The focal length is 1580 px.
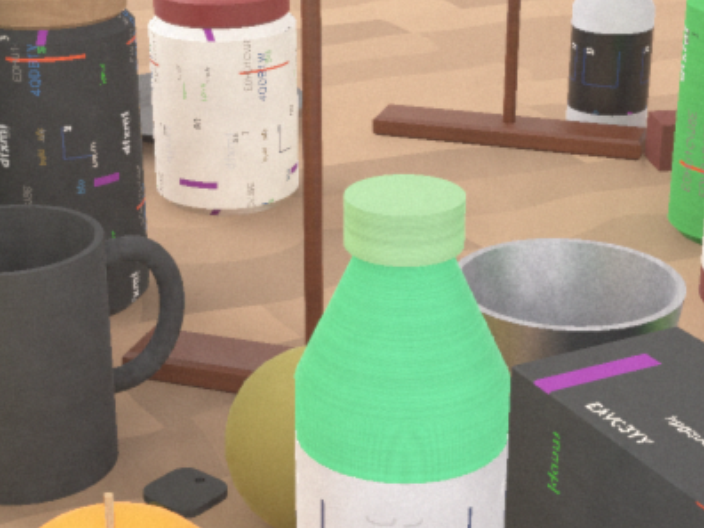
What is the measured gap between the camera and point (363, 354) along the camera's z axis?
38.8cm

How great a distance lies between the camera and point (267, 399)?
0.518 m

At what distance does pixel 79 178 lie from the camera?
678mm

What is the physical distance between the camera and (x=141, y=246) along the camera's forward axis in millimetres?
593

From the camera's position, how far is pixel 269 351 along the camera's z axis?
656 millimetres

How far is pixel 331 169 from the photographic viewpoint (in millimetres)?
902

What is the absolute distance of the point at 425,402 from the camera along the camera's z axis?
385 millimetres

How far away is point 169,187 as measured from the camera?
0.836 meters
